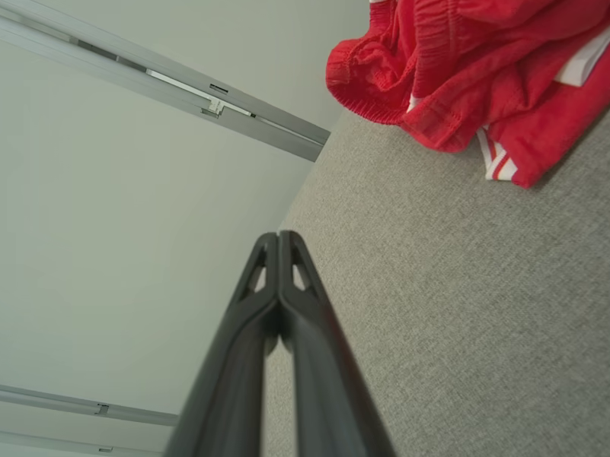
1. How far is the surface at (87, 228) from the surface at (29, 14) (meters)? Answer in a sentence.
I'd say 0.392 m.
2. Please tell me the depth of the surface at (471, 331) as seen from the camera. Measure in meters. Answer in a sentence.
The surface at (471, 331) sits about 0.186 m away.
3. What's the as-the-crow-flies distance from the surface at (471, 331) to the surface at (587, 314) (meters)? Tell me briefly.
Around 0.049 m, point to point.
4. From the camera, how far is the surface at (100, 287) (meters)? Tell me briefly.
Somewhere near 0.792 m.
